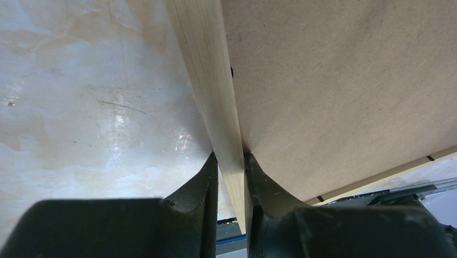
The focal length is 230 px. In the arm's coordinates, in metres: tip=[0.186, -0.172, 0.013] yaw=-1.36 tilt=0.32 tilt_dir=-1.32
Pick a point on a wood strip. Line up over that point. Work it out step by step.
Wood strip: at (195, 15)
Going straight down, the gripper lands at: (232, 159)
Offset right in the image: about -0.013 m
Offset up in the image: about 0.092 m
Image right, in the arm's axes = (cos(yaw), sin(yaw)) = (cos(-1.36), sin(-1.36)) = (0.209, -0.978)
Image up, in the arm's axes = (-sin(yaw), cos(yaw)) = (0.978, 0.209)
Move = offset right * image right + offset up * image up = -0.013 * (0.209, -0.978) + 0.092 * (0.978, 0.209) = (0.087, 0.032) m
Target = tip + move = (0.186, -0.172) + (0.087, 0.032) = (0.273, -0.140) m
Distance to move = sqrt(0.087^2 + 0.032^2) = 0.093 m
Already lined up (within 0.02 m)? 0.093 >= 0.02, so no
